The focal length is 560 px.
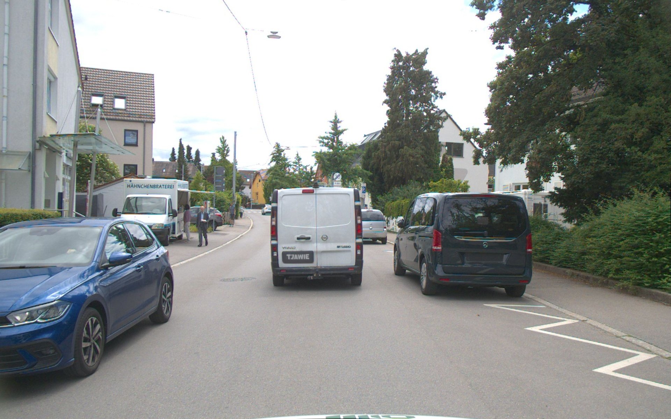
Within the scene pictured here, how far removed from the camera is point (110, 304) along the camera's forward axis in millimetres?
5767

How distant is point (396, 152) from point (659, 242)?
35292mm

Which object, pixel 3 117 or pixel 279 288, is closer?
pixel 279 288

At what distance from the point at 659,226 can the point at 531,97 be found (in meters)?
5.92

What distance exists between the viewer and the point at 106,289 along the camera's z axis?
224 inches

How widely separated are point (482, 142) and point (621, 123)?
228 inches

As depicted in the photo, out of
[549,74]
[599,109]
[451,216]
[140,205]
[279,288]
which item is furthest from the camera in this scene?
[140,205]

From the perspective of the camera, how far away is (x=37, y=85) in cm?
1842

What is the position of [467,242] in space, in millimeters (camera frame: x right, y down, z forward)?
(2212, 596, 9834)

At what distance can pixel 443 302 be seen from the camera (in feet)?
31.1

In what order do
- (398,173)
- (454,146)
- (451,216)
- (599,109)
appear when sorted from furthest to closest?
(454,146) > (398,173) > (599,109) > (451,216)

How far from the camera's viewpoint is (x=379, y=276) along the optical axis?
13.1m

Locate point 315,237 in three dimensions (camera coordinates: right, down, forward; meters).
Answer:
(-0.49, 0.56, 10.67)

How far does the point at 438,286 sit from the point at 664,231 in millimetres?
4175

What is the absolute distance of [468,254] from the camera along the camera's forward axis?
989 centimetres

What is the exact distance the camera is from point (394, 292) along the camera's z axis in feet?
34.3

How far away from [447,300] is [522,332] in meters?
2.73

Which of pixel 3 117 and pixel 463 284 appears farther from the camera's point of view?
pixel 3 117

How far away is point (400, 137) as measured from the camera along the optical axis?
45.4 meters

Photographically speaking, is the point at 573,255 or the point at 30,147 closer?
the point at 573,255

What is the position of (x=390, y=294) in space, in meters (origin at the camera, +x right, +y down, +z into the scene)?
(0.92, 1.55, 10.39)

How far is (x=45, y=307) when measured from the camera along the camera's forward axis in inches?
207

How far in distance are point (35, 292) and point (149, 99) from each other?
47.5 m
